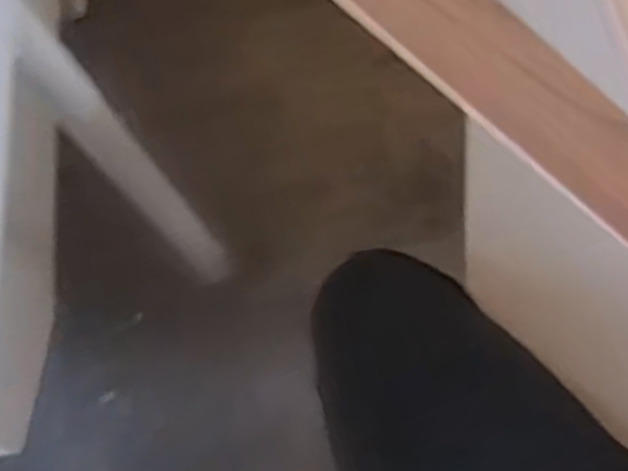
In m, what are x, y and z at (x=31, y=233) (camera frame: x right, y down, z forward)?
(-0.418, -0.005, 1.299)

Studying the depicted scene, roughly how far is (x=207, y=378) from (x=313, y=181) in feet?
1.727

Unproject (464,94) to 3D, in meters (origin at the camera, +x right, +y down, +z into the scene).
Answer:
(0.088, -0.083, 0.477)

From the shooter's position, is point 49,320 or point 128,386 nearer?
point 49,320

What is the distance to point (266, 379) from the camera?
1.543 meters

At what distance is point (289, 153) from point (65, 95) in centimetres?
110.1

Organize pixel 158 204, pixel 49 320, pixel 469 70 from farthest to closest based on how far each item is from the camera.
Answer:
pixel 49 320
pixel 158 204
pixel 469 70

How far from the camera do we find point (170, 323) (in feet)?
4.893

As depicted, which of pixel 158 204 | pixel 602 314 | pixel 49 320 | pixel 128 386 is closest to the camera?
pixel 602 314

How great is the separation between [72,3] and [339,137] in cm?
59.3

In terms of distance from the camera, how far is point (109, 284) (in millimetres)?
1446

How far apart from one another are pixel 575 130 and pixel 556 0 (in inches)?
20.50

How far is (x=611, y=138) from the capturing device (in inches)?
18.50

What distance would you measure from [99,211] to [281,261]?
1.464 ft

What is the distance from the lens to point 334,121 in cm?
183.3

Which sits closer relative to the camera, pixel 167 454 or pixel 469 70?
pixel 469 70

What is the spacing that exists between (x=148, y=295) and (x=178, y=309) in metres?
0.059

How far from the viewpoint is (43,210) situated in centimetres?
134.2

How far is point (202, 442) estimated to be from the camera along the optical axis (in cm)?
150.0

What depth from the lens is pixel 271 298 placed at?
1.551m

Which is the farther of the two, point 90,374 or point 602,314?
point 90,374

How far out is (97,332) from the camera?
143.4cm

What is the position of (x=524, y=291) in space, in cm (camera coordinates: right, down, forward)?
(19.8, 5.2, 76.6)
